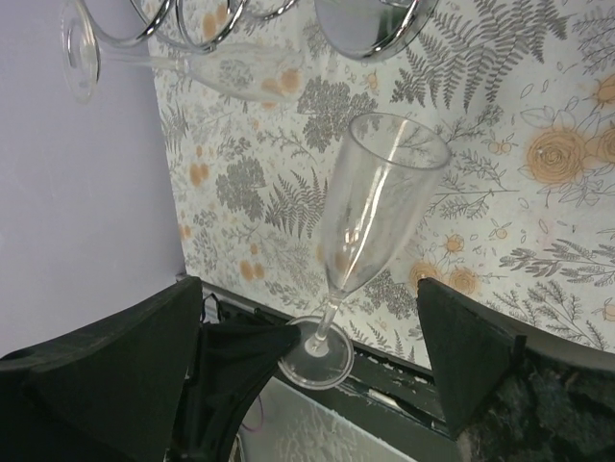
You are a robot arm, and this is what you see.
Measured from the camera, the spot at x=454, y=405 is 109mm away.
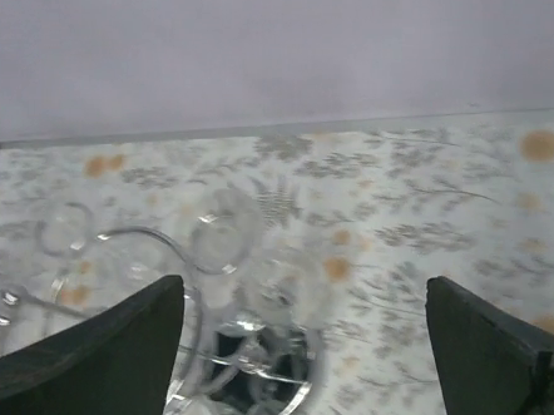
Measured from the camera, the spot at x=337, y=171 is 595mm away.
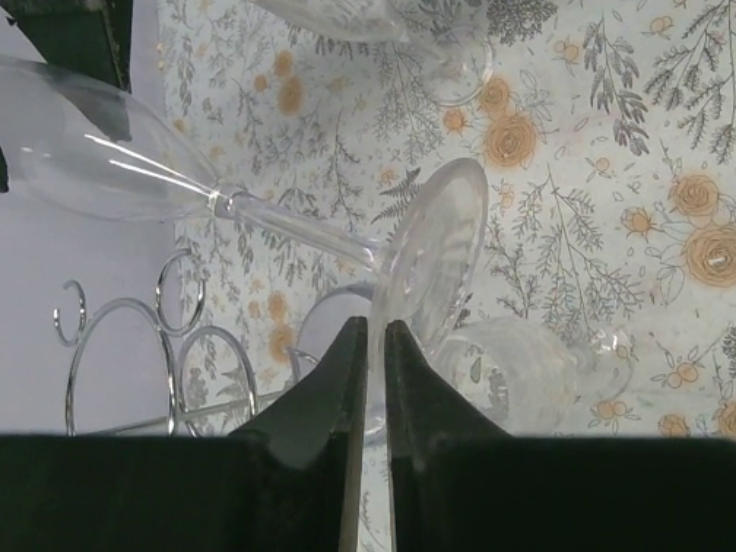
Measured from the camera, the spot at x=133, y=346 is 694mm away.
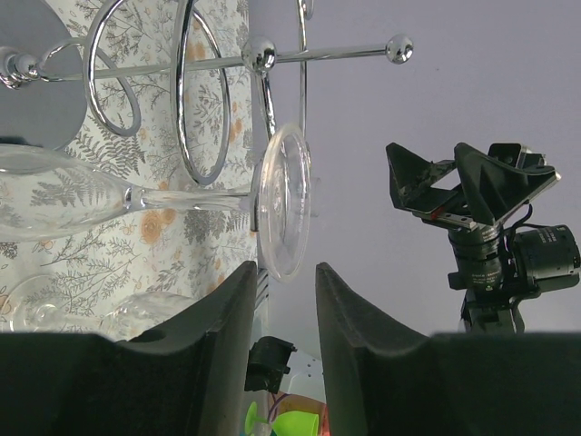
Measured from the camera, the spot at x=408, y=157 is 407mm away.
